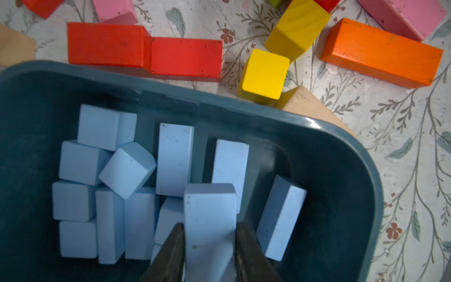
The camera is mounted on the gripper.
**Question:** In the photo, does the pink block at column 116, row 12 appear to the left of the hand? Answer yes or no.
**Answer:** Yes

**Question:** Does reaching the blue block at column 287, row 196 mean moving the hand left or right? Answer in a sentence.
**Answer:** It's right for the blue block at column 287, row 196.

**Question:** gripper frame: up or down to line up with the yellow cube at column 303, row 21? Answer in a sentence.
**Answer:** Move the gripper up.

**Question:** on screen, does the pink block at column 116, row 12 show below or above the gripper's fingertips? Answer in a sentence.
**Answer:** In the shot, the pink block at column 116, row 12 is above the gripper's fingertips.

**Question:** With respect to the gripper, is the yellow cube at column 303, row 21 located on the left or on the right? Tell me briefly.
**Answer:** Right, judging by the image.

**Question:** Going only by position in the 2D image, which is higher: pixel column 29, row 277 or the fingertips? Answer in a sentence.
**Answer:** In the 2D image, the fingertips appear higher than pixel column 29, row 277.

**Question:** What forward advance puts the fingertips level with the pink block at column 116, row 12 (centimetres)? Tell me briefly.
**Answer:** About 9.6 centimetres along the axis.

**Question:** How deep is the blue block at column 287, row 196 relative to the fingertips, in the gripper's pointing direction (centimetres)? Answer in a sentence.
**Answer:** The blue block at column 287, row 196 is 3.3 centimetres ahead.

